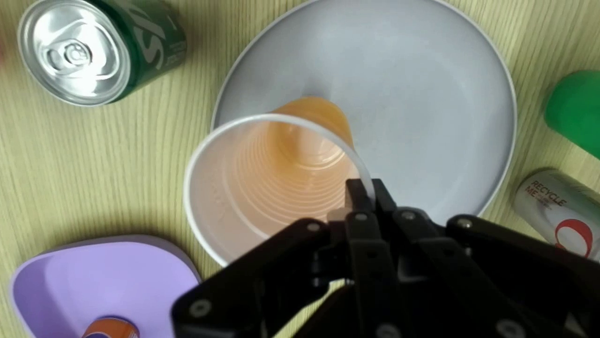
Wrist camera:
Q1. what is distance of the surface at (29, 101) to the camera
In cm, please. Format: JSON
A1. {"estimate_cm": 28.9}

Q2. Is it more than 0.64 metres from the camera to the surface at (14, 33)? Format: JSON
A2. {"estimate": false}

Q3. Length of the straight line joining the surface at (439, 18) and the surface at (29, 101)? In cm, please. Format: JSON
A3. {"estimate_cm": 34.3}

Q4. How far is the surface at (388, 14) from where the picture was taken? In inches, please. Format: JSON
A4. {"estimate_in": 10.5}

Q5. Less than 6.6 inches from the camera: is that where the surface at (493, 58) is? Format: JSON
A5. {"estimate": false}

